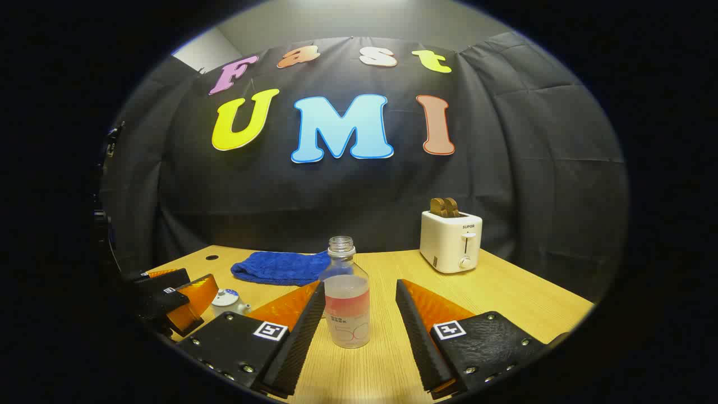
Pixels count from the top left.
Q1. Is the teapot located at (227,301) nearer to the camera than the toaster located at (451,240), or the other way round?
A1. Looks like the teapot.

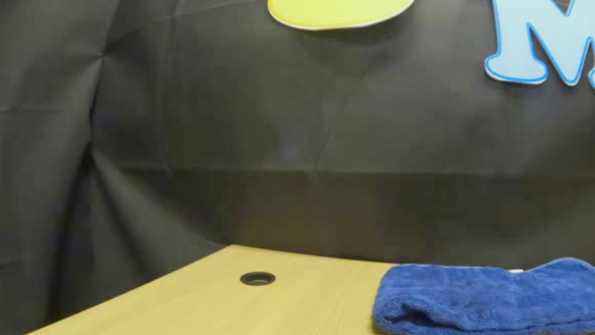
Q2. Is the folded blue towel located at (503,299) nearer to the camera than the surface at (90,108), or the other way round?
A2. Looks like the folded blue towel located at (503,299).

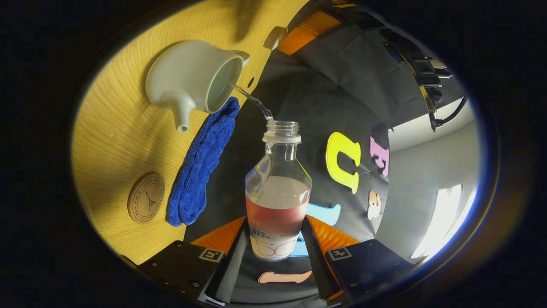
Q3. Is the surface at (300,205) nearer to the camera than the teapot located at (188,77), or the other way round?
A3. Looks like the teapot located at (188,77).

